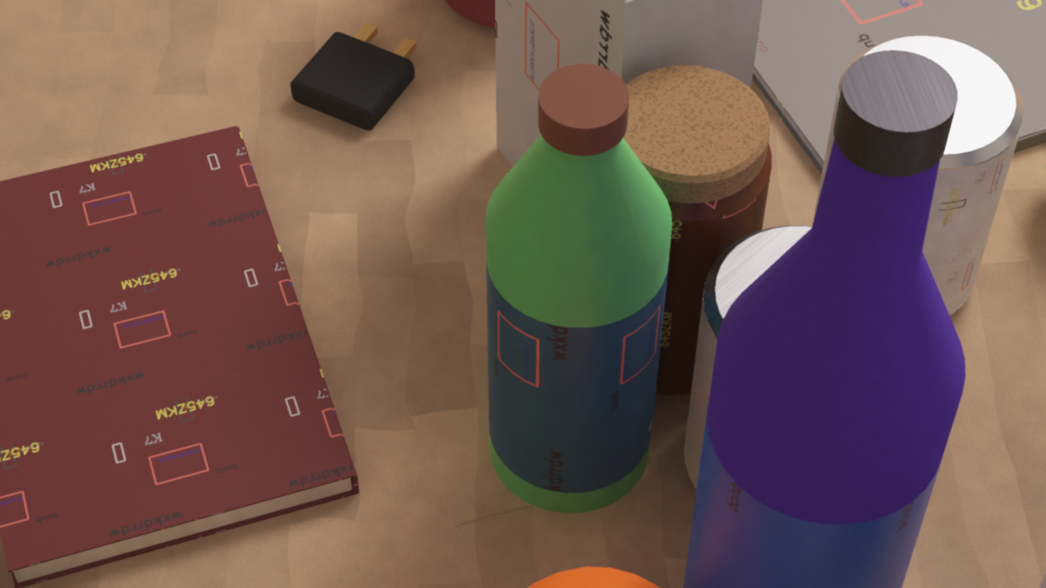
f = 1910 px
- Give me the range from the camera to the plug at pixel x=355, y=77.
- 901mm
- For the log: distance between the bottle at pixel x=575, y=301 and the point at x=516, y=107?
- 209mm
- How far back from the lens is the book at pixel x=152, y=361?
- 797mm
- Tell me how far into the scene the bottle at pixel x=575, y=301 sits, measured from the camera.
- 661mm
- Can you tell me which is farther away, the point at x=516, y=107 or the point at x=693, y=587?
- the point at x=516, y=107
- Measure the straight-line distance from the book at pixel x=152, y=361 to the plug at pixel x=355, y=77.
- 183mm
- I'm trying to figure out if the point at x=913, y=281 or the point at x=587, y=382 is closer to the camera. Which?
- the point at x=913, y=281
